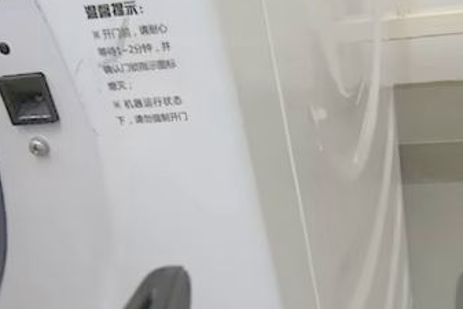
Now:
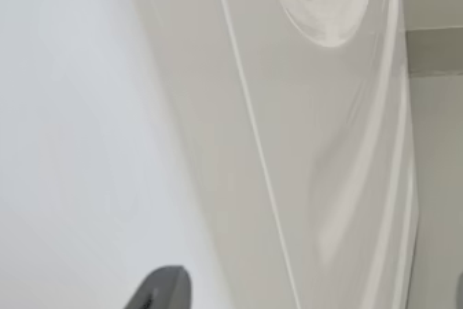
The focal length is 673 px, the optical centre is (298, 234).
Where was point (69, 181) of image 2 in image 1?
[197, 286]
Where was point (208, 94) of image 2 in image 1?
[287, 230]
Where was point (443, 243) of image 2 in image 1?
out of view
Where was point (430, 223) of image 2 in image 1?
out of view
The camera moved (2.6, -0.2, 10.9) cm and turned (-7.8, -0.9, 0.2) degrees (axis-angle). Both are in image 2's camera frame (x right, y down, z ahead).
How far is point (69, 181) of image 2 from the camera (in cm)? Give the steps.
Same point in image 1: (197, 286)
Lens distortion: small
Without the rotation = (197, 286) rotated by (7.8, 0.9, -0.2) degrees = (208, 195)
Parallax in x = 208 - 69 = 139 px
Pixels from centre = 208 - 298 = -90 px
Depth = (focal length * move right - pixels from centre * move ahead) / parallax = (673 * 2.6 - (-90) * 10.9) / 139 = (1749.8 - (-981)) / 139 = 2730.8 / 139 = 19.6 cm
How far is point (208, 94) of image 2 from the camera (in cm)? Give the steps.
Same point in image 1: (287, 230)
Lens distortion: small
Without the rotation = (287, 230) rotated by (7.8, 0.9, -0.2) degrees = (297, 138)
Parallax in x = 297 - 208 = 89 px
Pixels from centre = 297 - 298 = -1 px
Depth = (focal length * move right - pixels from centre * move ahead) / parallax = (673 * 2.6 - (-1) * 10.9) / 89 = (1749.8 - (-10.9)) / 89 = 1760.7 / 89 = 19.8 cm
